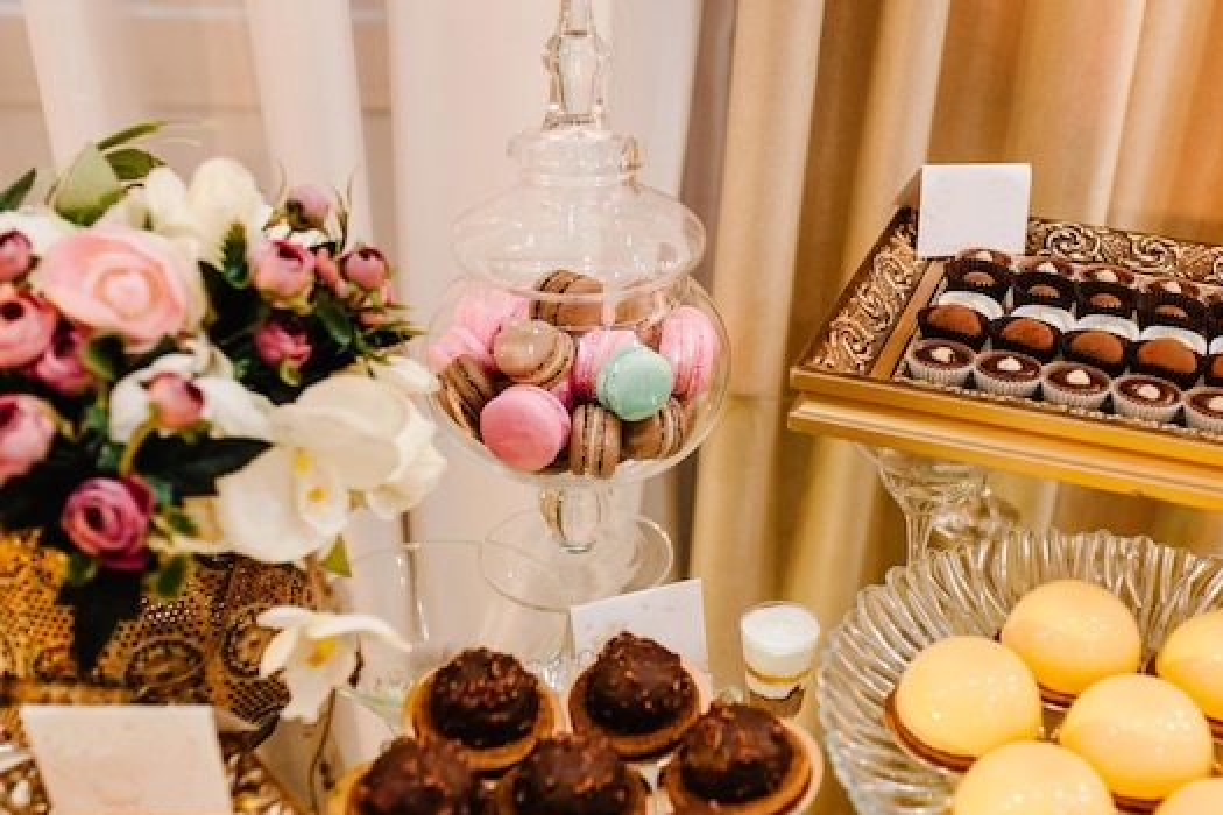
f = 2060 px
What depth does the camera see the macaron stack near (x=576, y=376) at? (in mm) I'd say 1015 millimeters.
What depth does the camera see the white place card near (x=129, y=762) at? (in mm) I'd say 854 millimeters.
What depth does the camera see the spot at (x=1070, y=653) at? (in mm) I'd say 924 millimeters.
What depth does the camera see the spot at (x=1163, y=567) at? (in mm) I'd say 1024 millimeters.
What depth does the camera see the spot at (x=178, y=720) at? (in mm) I'd say 842 millimeters.
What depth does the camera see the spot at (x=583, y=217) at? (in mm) I'd say 1124 millimeters.
